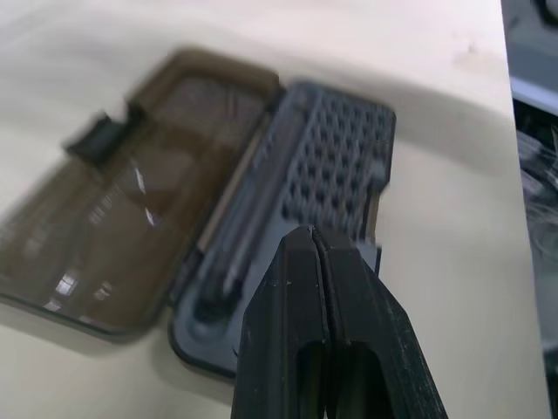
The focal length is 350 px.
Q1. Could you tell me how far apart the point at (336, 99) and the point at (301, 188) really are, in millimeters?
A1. Roughly 93 mm.

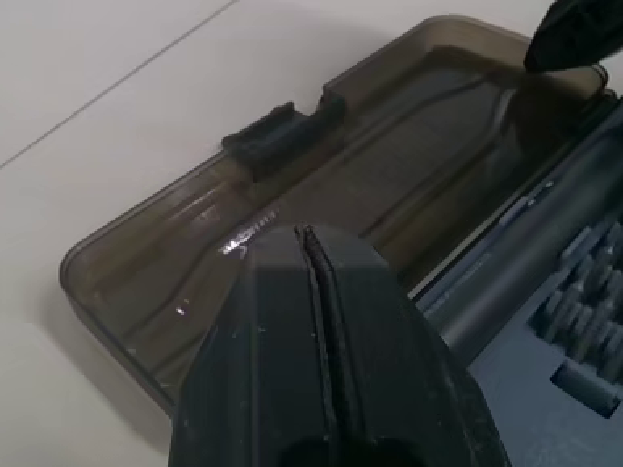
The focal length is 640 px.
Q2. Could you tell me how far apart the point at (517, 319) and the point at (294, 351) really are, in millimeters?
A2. Roughly 130 mm.

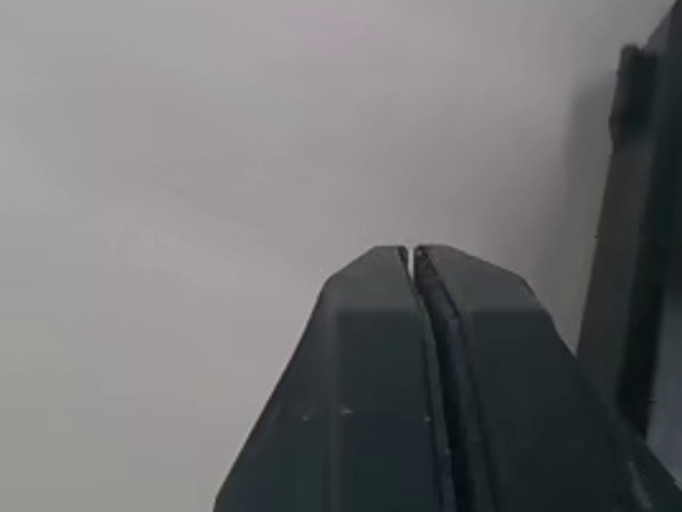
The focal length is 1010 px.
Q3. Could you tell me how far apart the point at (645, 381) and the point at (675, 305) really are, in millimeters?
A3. Roughly 20 mm.

